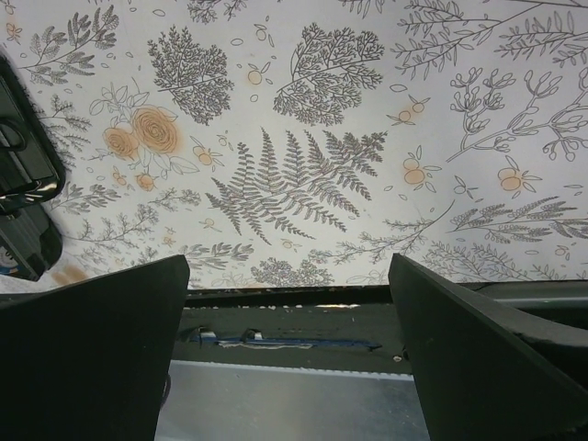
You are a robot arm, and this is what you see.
Taking the spot at (558, 427) as the reference, how far behind it is the spot at (158, 186) in depth?
a. 115.4 centimetres b. 11.8 centimetres c. 25.3 centimetres d. 54.0 centimetres
c

Please report the distance between the lens and the spot at (307, 404).
a. 23.2 centimetres b. 34.3 centimetres c. 15.8 centimetres d. 50.5 centimetres
d

Quick one: depth of the spot at (163, 331)?
a. 6.4 centimetres b. 11.8 centimetres c. 40.6 centimetres d. 21.9 centimetres
b

